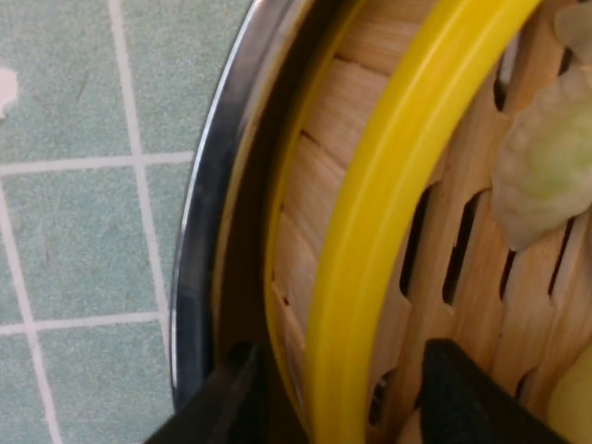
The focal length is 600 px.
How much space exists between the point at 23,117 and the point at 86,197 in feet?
0.088

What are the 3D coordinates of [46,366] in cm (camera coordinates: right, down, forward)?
(-7.8, 4.5, 19.3)

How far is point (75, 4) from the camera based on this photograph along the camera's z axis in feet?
0.532

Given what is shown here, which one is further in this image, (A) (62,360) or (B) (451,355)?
(A) (62,360)

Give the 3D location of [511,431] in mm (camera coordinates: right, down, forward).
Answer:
(29, 28, 81)

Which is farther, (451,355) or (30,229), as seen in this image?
(30,229)

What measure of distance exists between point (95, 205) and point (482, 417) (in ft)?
0.429

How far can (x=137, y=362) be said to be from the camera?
0.642 ft

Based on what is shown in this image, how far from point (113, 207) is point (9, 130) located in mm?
34

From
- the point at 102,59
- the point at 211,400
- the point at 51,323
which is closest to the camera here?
the point at 211,400

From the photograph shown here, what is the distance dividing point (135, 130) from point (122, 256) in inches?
1.51

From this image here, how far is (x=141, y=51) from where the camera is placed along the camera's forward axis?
0.549 ft

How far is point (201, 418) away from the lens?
86 mm

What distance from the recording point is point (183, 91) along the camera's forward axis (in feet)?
0.563

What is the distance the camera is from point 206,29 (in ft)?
0.550

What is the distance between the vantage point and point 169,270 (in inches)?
7.38

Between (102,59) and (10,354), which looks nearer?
(102,59)

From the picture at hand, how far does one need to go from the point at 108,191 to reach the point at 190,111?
3.4 cm

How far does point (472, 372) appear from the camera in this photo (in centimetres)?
9.9

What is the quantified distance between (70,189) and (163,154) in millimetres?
28

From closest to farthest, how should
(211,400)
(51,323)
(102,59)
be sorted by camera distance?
(211,400), (102,59), (51,323)

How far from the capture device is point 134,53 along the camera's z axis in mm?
167

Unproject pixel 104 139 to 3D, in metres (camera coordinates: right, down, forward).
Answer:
(-0.054, -0.023, 0.174)
